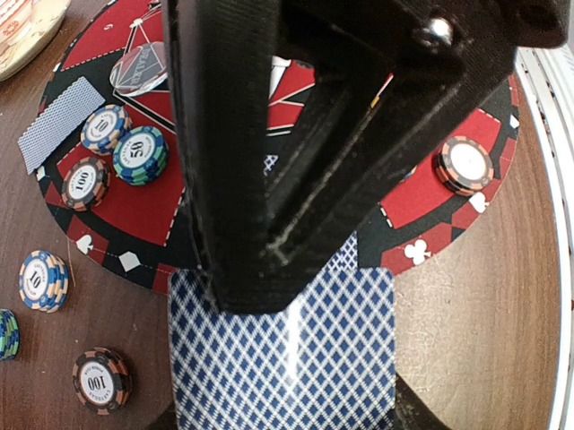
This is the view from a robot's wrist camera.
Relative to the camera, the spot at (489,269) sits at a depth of 161 mm.
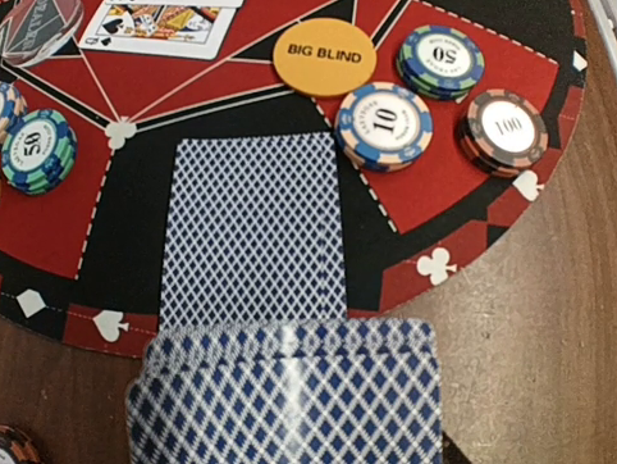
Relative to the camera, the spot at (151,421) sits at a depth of 63 mm.
